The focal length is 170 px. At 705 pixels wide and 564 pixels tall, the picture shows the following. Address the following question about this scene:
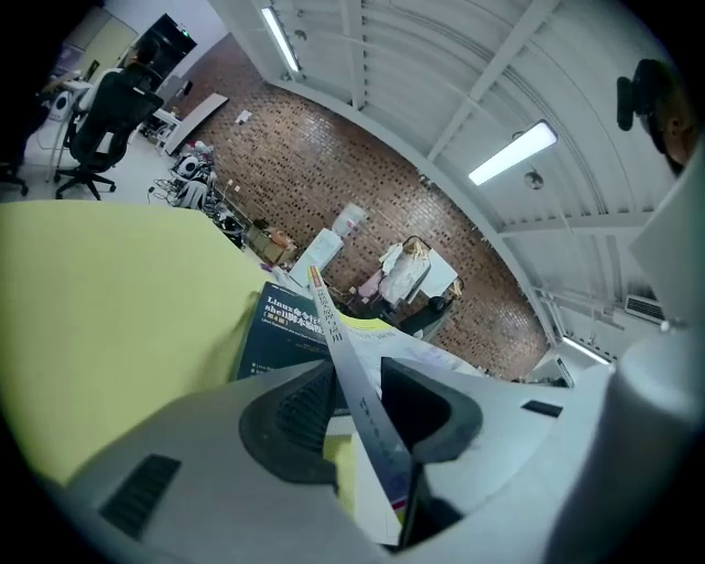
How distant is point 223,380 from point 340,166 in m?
2.895

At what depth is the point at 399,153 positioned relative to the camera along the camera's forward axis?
2269 mm

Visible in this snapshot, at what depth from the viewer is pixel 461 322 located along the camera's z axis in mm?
2639

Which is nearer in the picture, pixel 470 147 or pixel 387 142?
pixel 470 147

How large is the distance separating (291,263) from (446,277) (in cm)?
217.2

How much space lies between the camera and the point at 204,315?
18.5cm

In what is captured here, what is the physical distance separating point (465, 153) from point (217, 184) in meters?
4.239

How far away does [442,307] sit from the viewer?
5.632 ft

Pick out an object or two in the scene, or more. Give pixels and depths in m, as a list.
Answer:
- dark blue book [275,329]: 0.225 m

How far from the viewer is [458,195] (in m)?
2.307

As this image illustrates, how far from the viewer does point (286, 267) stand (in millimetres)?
2213

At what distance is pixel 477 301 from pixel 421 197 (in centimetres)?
204.2

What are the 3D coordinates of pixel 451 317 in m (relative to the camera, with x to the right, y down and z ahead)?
(1.654, 0.662, 2.627)

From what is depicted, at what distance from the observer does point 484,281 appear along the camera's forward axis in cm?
252.0

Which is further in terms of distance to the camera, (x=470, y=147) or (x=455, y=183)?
(x=455, y=183)

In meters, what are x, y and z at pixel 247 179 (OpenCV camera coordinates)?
(-1.906, -1.776, 2.355)

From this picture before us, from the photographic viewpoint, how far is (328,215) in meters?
2.435

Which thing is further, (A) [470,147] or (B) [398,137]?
(B) [398,137]
